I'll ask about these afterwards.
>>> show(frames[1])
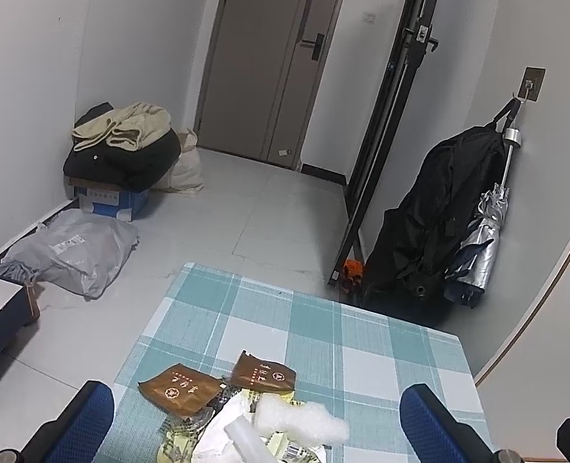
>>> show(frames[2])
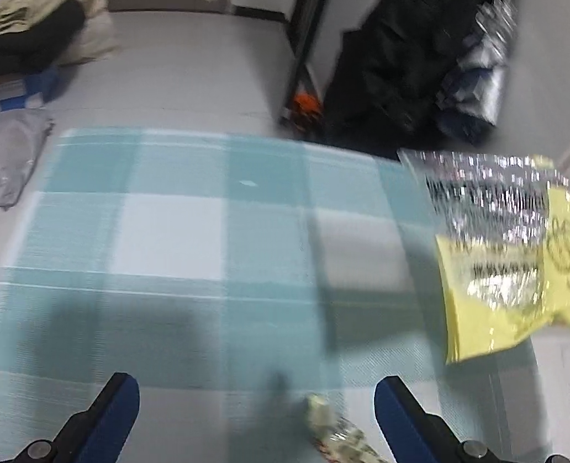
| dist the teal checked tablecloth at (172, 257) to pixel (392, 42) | 39 centimetres |
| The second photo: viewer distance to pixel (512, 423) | 19 centimetres |
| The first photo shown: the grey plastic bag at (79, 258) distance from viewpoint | 84 centimetres |
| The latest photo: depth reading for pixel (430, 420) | 8 centimetres |
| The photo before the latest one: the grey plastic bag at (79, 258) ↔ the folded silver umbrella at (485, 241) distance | 98 centimetres |
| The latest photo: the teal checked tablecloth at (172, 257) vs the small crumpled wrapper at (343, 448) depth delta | 5 centimetres |
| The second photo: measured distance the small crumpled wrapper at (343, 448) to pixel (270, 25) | 229 centimetres |
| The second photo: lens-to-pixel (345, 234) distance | 26 centimetres |
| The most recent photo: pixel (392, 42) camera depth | 38 centimetres |
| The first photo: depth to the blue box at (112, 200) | 127 centimetres |
